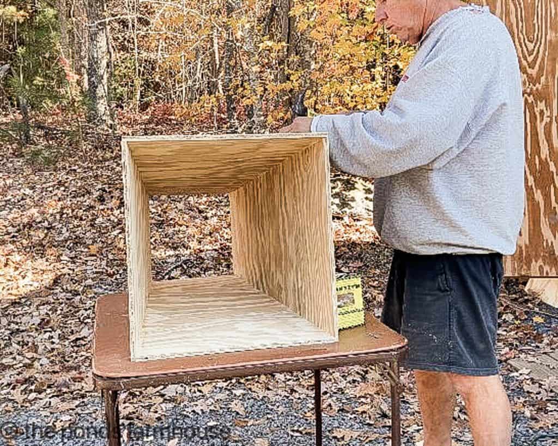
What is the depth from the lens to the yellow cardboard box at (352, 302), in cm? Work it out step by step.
Opposite edges: (348, 276), (352, 328)
Actual size across the line of sight ≈ 13.1 cm
Size in the image = √((352 - 348)² + (328 - 276)²) = 52 px
Focal length ≈ 720 px
Distance = focal length × actual size / size in the image = 720 × 13.1 / 52 = 181.4 cm
